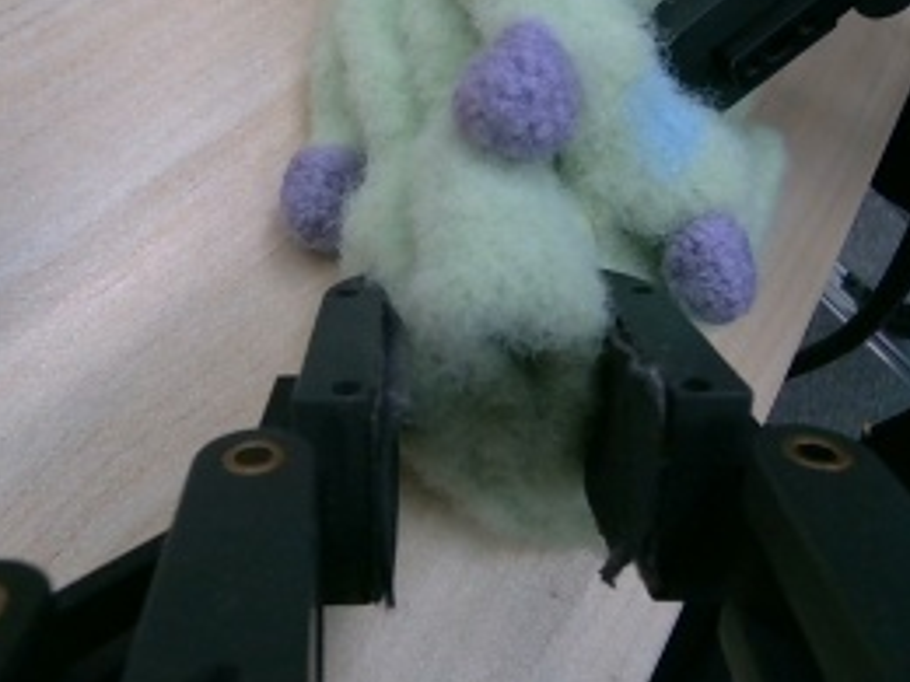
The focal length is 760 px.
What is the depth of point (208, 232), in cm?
11.8
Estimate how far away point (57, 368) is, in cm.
10.1
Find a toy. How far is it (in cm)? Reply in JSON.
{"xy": [512, 166], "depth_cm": 9.0}
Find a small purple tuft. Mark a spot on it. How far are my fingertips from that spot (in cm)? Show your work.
Where the fingertips would meet: at (491, 330), depth ~ 11.4 cm
Small purple tuft: at (516, 96), depth ~ 9.5 cm
Forward = object depth - fingertip depth = 9.5 - 11.4 = -1.9 cm
Right of the fingertips ~ 0.2 cm
Down from the fingertips ~ -3.0 cm
Total distance = sqrt(forward**2 + right**2 + down**2) = sqrt((-1.9)**2 + 0.2**2 + (-3.0)**2) = 3.6 cm
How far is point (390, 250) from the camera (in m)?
0.09
